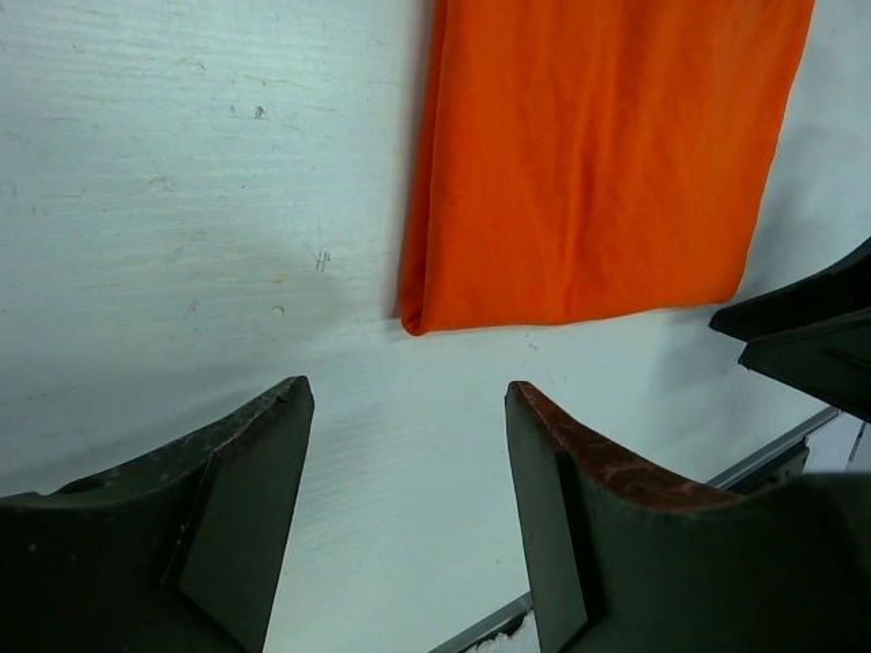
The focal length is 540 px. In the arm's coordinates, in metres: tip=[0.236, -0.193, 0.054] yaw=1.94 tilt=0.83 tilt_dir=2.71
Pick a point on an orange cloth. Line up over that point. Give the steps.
Orange cloth: pixel (600, 136)
Spot straight below the gripper: (336, 349)
Gap right in the image ≈ 0.109 m
Gap up in the image ≈ 0.067 m
Image right, in the arm's axes = (cos(yaw), sin(yaw)) = (cos(1.94), sin(1.94)) = (-0.361, 0.933)
Image up, in the arm's axes = (-sin(yaw), cos(yaw)) = (-0.933, -0.361)
Move = gap right × image right + gap up × image up = 0.109 × (-0.361, 0.933) + 0.067 × (-0.933, -0.361) = (-0.102, 0.078) m
Goal = tip + move = (0.236, -0.193) + (-0.102, 0.078) = (0.134, -0.115) m
Distance to move = √((-0.102)² + 0.078²) = 0.128 m
Already lined up (within 0.02 m)? 0.128 ≥ 0.02, so no
